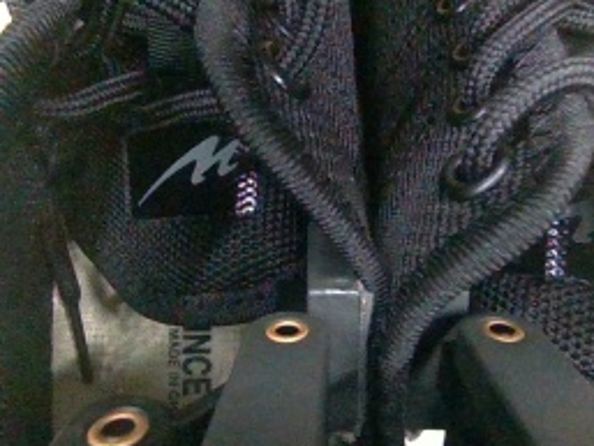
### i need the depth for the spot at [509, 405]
approx. 5.9 cm

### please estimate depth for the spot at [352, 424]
approx. 8.3 cm

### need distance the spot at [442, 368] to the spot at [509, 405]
approx. 2.3 cm

